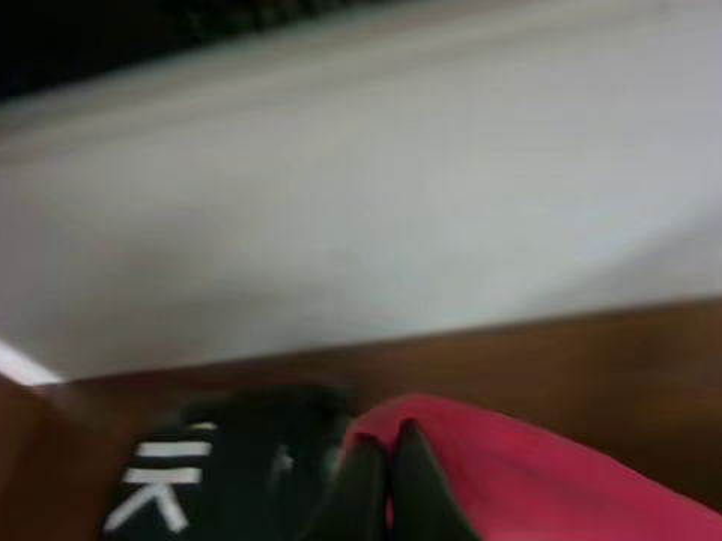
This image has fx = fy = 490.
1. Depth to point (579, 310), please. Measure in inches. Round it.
The camera is 23 inches from point (579, 310).
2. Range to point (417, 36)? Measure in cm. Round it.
35 centimeters, roughly.
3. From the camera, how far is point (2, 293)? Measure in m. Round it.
0.60 meters or so.
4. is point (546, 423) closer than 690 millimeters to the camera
Yes.
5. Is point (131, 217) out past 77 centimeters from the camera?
No.
